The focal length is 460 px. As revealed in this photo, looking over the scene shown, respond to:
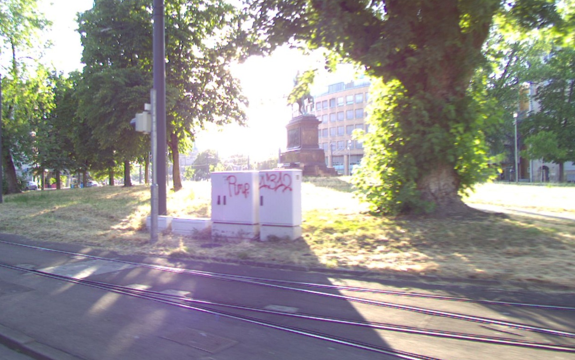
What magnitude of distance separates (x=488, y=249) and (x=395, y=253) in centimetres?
137

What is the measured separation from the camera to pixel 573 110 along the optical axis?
48.9m

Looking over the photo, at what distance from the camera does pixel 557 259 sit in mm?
7135

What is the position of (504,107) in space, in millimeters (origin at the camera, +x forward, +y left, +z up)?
(9968, -4267, 1416)

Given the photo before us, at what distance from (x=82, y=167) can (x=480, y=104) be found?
45.4 m

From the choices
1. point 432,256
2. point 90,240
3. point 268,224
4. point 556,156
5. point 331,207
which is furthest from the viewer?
point 556,156

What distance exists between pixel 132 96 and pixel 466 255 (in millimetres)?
19544

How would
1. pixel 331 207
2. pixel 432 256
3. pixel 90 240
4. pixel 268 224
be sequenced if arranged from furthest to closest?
pixel 331 207
pixel 90 240
pixel 268 224
pixel 432 256

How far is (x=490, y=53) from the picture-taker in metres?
9.40

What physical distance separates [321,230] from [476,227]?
111 inches

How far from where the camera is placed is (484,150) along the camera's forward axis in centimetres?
1048

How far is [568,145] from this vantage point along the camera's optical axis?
47.8 metres

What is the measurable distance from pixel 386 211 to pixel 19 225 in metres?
10.2

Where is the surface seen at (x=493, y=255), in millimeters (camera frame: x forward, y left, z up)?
(7428, -3015, -1090)

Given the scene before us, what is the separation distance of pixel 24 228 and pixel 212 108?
14.1 metres

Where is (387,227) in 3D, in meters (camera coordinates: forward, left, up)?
(9.32, -1.89, -0.89)

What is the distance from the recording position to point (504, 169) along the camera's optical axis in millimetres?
10536

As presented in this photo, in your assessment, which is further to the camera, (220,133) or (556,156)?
(556,156)

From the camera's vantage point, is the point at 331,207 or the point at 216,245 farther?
the point at 331,207

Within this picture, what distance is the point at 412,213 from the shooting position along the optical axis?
33.9 ft

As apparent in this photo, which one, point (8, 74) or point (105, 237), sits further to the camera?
point (8, 74)

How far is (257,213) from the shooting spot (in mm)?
9744

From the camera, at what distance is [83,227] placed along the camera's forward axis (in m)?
12.0
